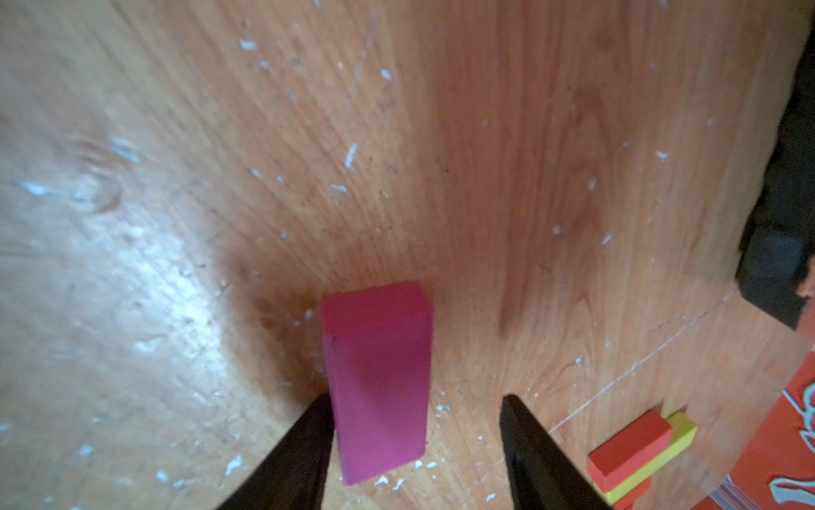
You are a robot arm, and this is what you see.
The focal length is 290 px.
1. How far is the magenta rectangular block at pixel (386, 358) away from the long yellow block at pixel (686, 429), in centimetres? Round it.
That's roughly 29 centimetres.
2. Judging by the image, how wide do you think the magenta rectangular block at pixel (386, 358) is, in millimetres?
29 millimetres or so.
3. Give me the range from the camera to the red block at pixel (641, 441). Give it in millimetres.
Its depth is about 200 millimetres.
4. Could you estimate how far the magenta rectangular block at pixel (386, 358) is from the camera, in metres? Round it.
Its depth is about 0.08 metres.
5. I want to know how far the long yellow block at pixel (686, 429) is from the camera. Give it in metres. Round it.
About 0.23 metres from the camera.
